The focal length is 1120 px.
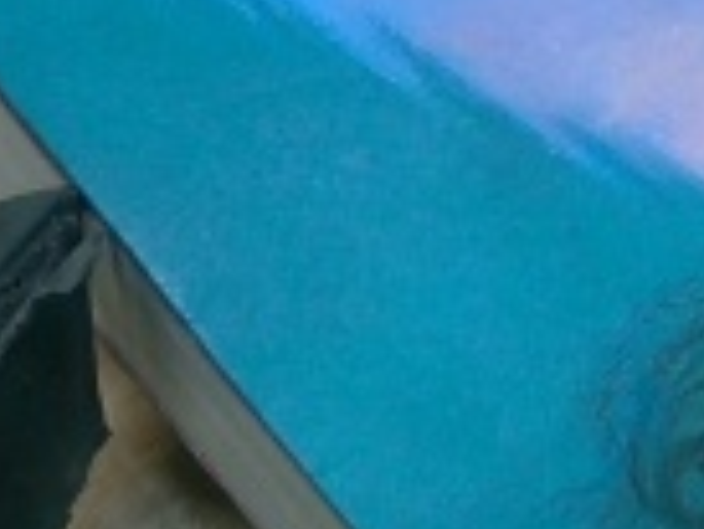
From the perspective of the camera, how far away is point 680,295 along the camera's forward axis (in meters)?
0.096

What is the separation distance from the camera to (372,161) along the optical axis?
97 mm

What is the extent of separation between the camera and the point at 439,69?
0.103 m

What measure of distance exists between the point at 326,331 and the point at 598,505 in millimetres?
25

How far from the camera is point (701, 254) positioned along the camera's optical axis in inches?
3.87

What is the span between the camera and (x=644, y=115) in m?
0.105

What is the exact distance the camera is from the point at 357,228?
94 millimetres

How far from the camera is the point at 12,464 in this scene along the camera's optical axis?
0.078m

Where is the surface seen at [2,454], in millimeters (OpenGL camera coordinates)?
(-23, -13, -76)

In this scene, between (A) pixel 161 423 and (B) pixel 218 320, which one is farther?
(A) pixel 161 423

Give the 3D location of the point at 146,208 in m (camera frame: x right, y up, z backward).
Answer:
(-0.017, 0.005, -0.092)

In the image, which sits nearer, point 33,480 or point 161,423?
point 33,480

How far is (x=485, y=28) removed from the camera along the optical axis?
0.108 m

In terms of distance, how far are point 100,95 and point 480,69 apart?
35 millimetres

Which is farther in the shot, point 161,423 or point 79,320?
point 161,423

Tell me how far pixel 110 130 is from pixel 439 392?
0.035 m

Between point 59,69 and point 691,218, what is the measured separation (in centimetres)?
5.8

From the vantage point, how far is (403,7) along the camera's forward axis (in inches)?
4.21

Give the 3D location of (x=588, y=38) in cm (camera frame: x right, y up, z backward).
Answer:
(2.4, 2.3, -11.0)

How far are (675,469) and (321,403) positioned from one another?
0.029 metres

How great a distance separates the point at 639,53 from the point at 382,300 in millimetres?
40
